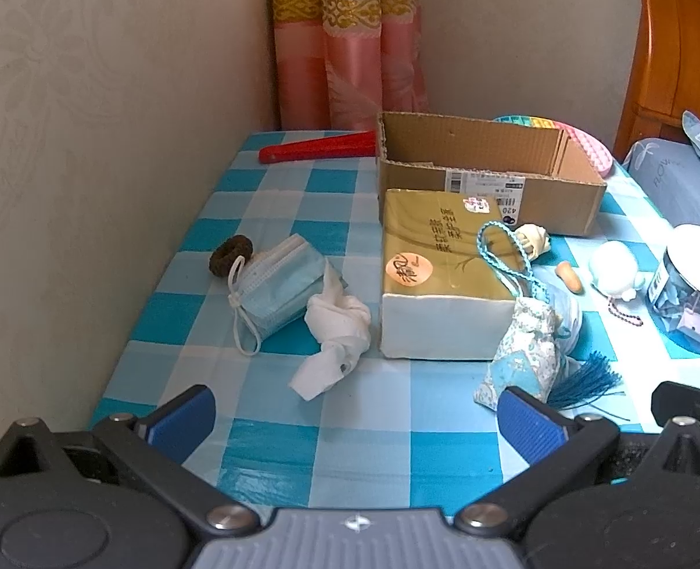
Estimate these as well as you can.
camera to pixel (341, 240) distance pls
~40.5 centimeters
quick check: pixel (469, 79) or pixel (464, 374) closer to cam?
Pixel (464, 374)
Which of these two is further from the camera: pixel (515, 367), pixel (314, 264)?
Pixel (314, 264)
